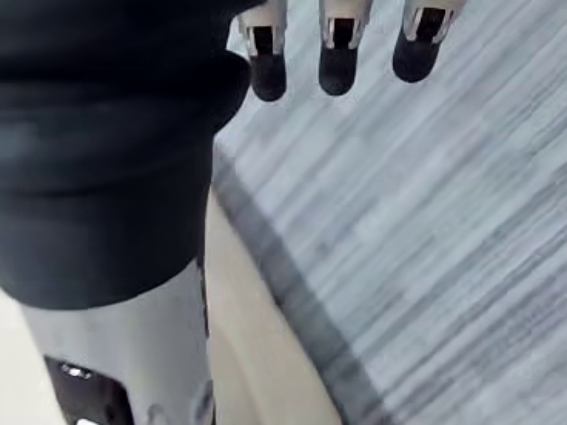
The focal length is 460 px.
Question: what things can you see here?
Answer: black and white robot hand parts, three black fingertips, a grey streaky surface with a dark border, a pale beige area

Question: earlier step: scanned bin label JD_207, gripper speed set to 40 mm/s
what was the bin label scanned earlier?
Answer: JD_207

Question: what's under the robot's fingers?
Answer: a grey streaky surface

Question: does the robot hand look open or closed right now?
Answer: open

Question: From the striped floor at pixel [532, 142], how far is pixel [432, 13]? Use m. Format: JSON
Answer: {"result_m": 0.527}

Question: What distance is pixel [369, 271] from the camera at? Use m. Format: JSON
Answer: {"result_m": 0.692}

